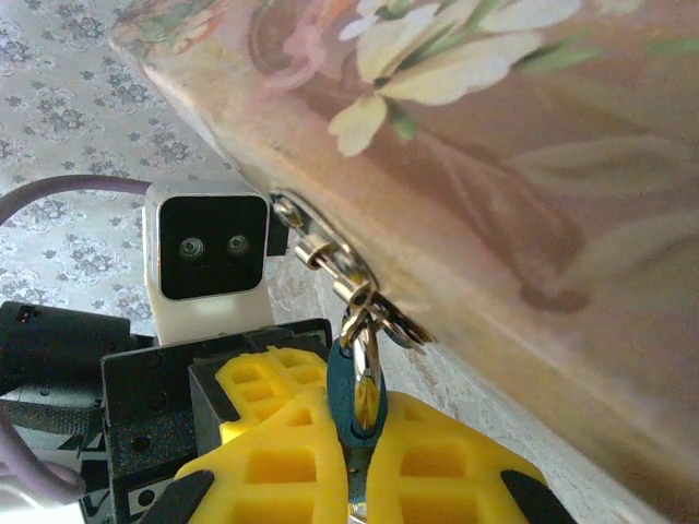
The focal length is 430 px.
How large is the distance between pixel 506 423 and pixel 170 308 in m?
0.188

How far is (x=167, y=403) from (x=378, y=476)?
123 mm

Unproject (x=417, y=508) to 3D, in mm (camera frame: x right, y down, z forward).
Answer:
(9, 35, 60)

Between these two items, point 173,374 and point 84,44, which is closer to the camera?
point 173,374

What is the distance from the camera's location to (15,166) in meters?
0.514

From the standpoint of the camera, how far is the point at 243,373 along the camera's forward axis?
0.146m

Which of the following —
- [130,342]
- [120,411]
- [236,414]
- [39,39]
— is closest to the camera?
[236,414]

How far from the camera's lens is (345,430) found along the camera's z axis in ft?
0.252

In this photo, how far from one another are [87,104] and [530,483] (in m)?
0.643

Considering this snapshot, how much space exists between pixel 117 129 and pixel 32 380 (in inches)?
18.08

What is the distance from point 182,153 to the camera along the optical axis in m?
0.600

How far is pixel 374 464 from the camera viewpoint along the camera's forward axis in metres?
0.066

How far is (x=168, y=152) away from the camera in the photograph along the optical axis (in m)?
0.591

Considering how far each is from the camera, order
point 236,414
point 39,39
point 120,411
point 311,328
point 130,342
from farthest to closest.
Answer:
point 39,39 > point 130,342 > point 311,328 > point 120,411 > point 236,414

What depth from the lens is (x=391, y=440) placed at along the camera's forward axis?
0.073m

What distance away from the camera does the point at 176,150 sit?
595 mm

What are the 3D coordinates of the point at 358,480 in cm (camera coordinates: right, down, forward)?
(0.1, 4.0, 7.8)

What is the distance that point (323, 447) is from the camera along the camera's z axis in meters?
0.070

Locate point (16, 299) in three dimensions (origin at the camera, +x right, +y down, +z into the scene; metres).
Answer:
(-0.421, 0.047, 0.532)

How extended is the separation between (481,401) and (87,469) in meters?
0.219

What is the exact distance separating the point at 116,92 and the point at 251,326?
517 millimetres

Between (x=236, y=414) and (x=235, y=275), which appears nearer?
(x=236, y=414)

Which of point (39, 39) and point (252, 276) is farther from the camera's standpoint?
point (39, 39)
